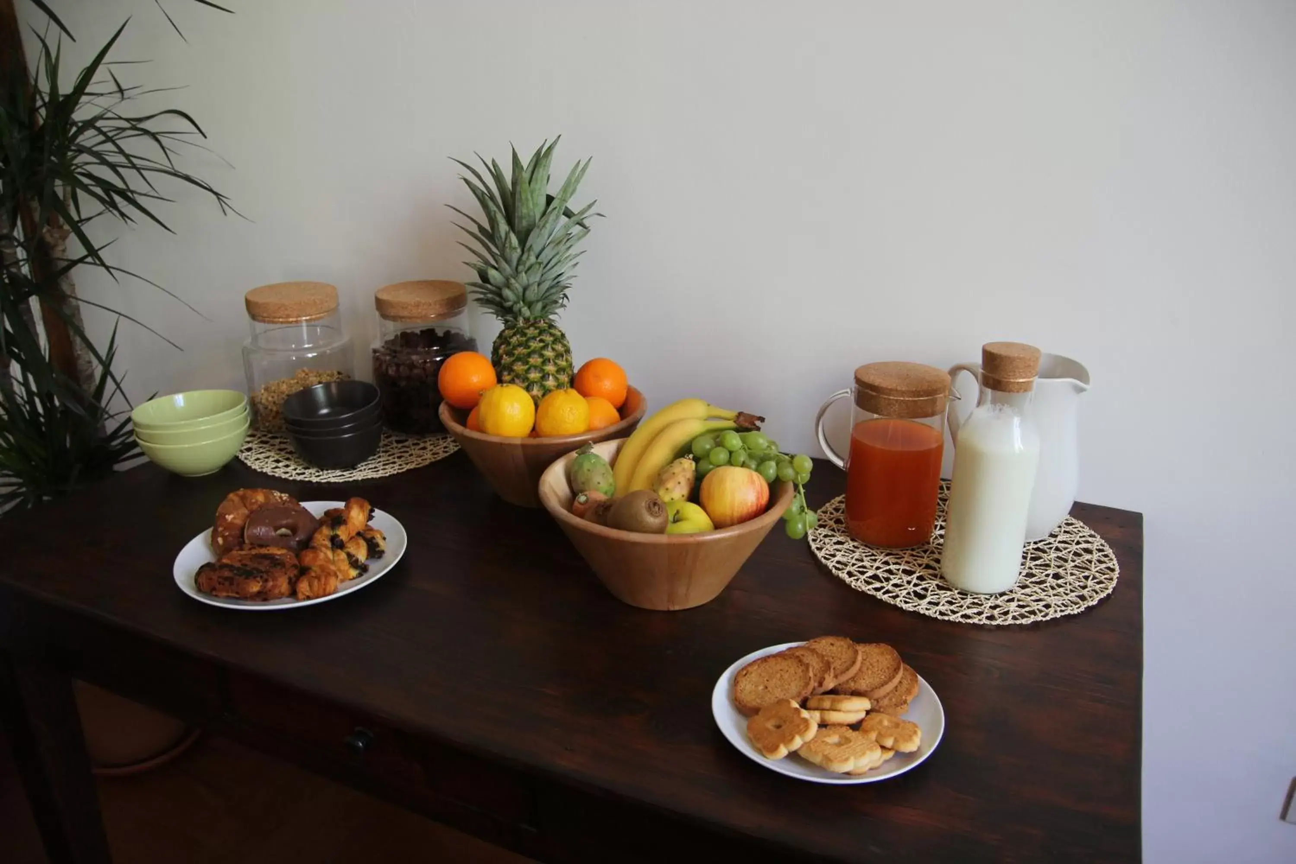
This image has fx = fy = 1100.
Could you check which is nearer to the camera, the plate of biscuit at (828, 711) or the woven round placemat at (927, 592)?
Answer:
plate of biscuit
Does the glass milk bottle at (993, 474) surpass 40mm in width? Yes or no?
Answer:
Yes
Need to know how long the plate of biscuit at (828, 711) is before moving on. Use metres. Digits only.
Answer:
0.221
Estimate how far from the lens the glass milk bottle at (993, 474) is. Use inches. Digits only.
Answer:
46.6
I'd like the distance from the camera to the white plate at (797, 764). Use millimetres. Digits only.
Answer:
998
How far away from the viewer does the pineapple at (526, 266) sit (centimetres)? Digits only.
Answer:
153.3
